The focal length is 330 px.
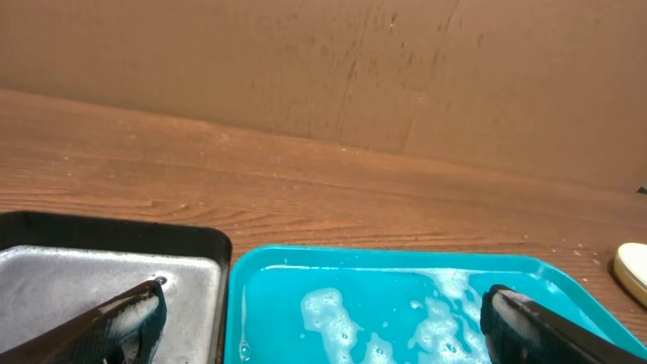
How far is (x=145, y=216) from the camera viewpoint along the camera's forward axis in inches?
13.49

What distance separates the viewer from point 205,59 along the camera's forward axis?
0.528 meters

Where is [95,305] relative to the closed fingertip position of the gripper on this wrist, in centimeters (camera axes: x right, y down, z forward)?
(-17.0, 5.8, 14.7)

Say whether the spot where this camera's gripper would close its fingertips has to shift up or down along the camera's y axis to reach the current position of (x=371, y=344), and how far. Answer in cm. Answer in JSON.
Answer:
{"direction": "down", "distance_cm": 10.2}

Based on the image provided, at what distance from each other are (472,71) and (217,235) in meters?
0.540

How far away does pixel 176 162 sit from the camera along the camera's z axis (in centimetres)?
44.5

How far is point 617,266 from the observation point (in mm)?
453

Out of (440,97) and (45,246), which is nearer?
(45,246)

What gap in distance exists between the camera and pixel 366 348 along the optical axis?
0.271 metres

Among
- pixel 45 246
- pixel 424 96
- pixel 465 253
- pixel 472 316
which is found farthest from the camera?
pixel 424 96

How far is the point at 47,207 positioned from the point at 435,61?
0.589m

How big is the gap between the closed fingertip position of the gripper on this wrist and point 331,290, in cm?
23.1

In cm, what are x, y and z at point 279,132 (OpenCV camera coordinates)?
(-8.3, -9.2, 60.8)

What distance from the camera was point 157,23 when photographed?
0.493 metres

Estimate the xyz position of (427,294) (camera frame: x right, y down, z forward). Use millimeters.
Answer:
(106, 116, 339)

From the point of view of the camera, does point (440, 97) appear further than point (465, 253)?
Yes

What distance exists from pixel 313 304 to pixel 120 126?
0.405 metres

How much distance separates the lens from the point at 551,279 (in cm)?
40.4

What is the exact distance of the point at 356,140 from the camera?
2.098ft

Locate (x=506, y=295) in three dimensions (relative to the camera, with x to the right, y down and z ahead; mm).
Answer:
(48, 29, 85)

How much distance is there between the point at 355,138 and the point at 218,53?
28.2 centimetres

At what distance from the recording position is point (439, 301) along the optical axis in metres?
0.335

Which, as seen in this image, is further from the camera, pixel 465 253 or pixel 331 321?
pixel 465 253

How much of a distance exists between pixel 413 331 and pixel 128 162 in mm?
389

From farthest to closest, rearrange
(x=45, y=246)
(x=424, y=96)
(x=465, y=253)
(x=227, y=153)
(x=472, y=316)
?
(x=424, y=96)
(x=227, y=153)
(x=465, y=253)
(x=472, y=316)
(x=45, y=246)

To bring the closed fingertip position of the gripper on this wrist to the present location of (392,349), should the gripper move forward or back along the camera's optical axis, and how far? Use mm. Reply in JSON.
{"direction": "forward", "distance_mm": 181}

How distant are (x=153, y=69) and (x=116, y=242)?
1.149ft
